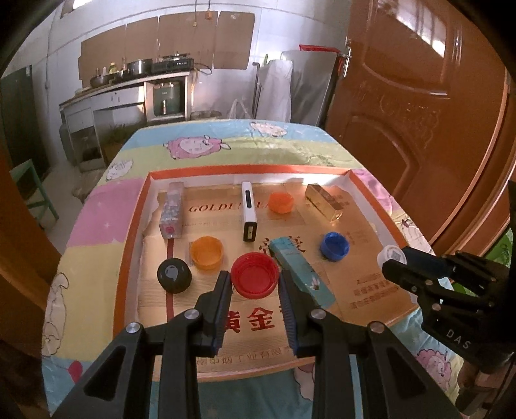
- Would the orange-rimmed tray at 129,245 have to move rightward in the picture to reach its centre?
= yes
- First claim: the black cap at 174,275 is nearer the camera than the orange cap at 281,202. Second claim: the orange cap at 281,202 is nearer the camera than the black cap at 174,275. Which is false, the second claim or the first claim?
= the second claim
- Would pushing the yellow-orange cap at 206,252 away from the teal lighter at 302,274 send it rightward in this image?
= no
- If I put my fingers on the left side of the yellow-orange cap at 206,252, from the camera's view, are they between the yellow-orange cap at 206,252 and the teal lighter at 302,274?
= no
